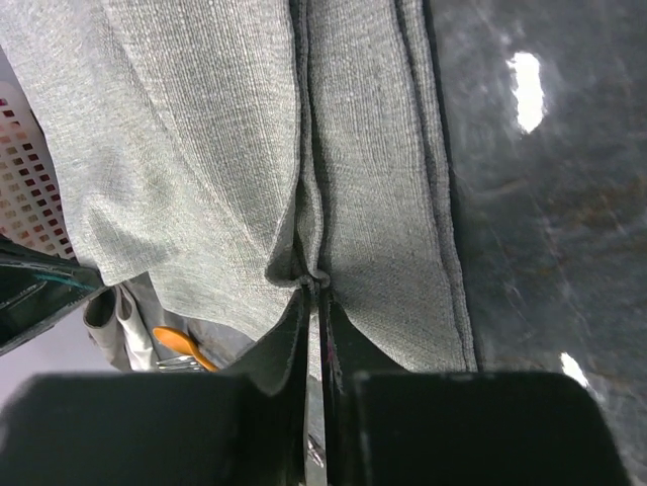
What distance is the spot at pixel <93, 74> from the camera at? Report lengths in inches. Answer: 7.5
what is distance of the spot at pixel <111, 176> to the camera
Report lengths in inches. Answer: 8.6
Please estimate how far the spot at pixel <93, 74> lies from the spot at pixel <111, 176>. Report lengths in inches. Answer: 2.1
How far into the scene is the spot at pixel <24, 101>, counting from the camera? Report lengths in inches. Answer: 14.7
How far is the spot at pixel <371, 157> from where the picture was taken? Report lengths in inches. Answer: 4.1
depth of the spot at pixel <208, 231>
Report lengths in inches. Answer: 7.3
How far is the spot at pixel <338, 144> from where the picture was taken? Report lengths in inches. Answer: 4.3
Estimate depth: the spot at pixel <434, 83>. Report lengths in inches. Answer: 3.4
